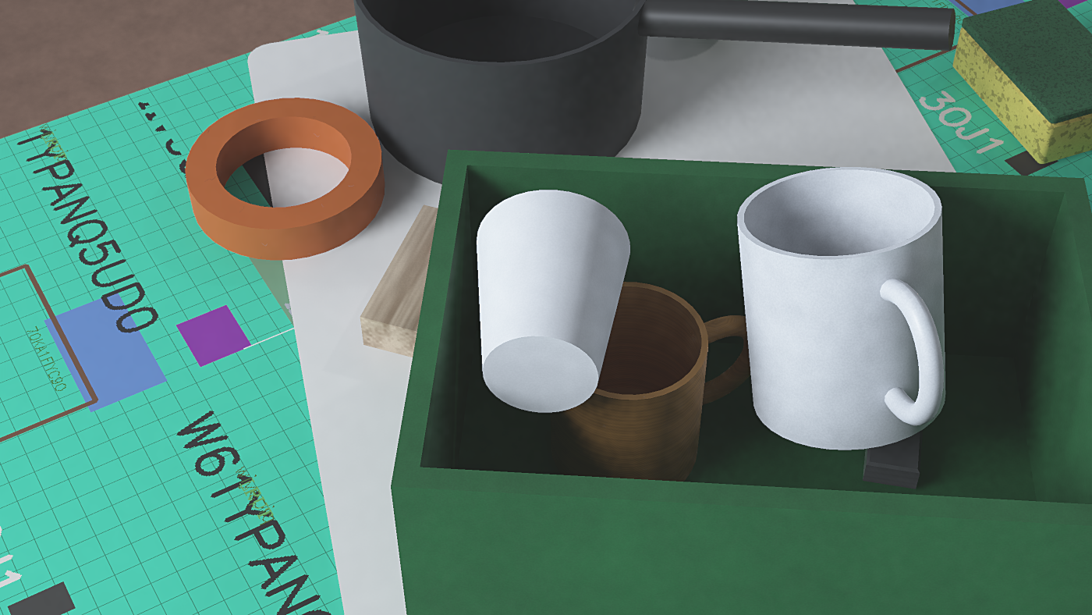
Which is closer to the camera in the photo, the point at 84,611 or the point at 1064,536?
the point at 1064,536

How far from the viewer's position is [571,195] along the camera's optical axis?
0.72 meters

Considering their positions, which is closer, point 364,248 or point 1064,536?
point 1064,536

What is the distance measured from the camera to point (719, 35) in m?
0.89

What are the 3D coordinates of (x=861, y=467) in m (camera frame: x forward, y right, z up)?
(0.798, 0.154, -0.078)

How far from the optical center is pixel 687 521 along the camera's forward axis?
2.132 ft

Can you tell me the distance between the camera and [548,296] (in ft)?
2.25

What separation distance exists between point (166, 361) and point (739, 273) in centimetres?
30.0

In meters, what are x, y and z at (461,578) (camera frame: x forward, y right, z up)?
(0.691, -0.036, -0.115)

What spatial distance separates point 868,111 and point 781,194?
9.79 inches

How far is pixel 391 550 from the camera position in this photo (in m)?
0.77

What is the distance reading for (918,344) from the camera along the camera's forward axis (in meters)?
0.67

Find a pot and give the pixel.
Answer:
(576, 83)

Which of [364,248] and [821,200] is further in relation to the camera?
[364,248]

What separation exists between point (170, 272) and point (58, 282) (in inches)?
2.37

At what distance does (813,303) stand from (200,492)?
312 mm

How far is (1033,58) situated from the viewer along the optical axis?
3.146ft

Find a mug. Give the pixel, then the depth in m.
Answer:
(642, 365), 0.814 m

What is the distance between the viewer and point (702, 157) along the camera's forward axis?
0.96 metres
